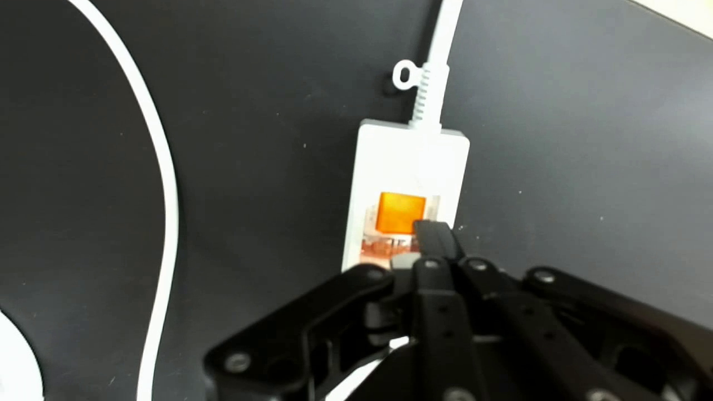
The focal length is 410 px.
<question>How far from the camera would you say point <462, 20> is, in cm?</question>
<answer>20.3 cm</answer>
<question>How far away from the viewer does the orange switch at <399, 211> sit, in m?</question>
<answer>0.194 m</answer>
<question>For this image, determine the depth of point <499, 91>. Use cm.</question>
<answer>21.1 cm</answer>
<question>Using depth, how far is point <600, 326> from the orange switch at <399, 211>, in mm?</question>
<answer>102 mm</answer>
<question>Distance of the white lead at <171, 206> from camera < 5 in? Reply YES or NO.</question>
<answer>NO</answer>
